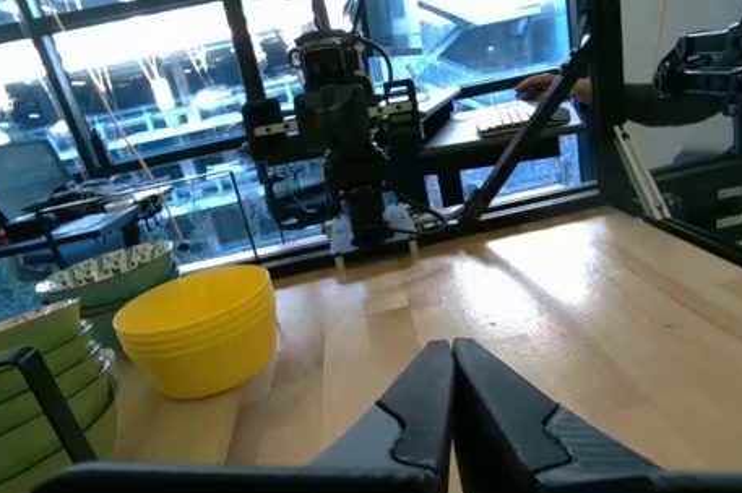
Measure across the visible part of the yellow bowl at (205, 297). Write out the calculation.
Physical size ≈ 11.9 cm
Edge pixels: (116, 328), (269, 277)
Size in pixels = √((269 - 116)² + (328 - 277)²) = 161 px
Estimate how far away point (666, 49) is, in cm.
73.3
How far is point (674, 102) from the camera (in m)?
0.748
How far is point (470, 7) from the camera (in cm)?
315.6
